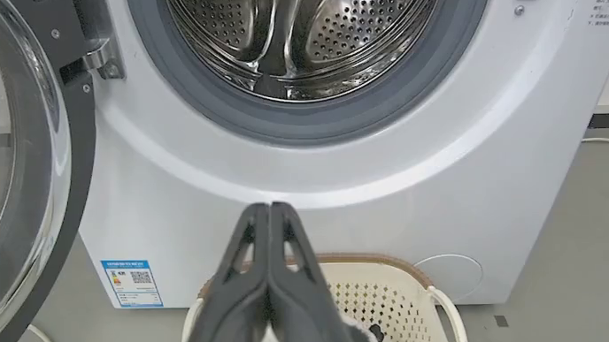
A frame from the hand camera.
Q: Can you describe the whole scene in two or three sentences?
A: A white front-loading washer stands on a grey floor, with its shiny metal drum visible and its round glass door swung to the left. A cream basket with small holes and a brown rim sits on the floor in front of it, with something white and something dark inside. The dark fingers of a gripper reach in from the bottom of the view, and a blue and white label is stuck on the lower left of the machine.
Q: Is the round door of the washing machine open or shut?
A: Open
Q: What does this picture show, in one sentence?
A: A dark gripper is in front of a white front-loading washing machine, with a cream-coloured basket on the floor below.
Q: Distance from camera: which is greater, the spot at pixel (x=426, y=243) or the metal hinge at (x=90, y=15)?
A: The spot at pixel (x=426, y=243).
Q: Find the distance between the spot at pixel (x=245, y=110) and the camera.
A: 49.0 centimetres.
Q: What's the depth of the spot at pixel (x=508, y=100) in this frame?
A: 46.2 centimetres.
